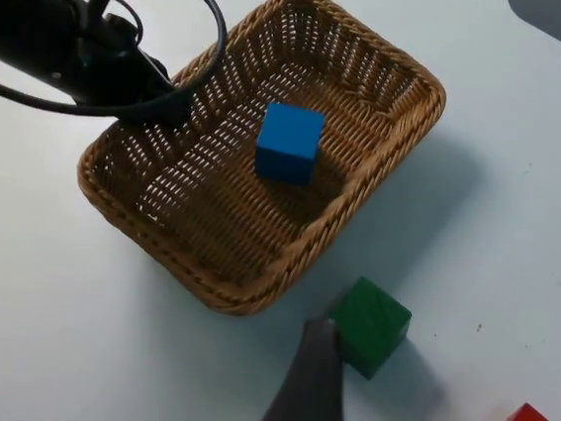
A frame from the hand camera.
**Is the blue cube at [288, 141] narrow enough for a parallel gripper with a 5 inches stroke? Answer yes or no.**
yes

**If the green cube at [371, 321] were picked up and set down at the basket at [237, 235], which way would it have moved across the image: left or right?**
left

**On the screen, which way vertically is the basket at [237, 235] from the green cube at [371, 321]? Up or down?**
up

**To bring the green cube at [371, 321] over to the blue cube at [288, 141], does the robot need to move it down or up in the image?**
up

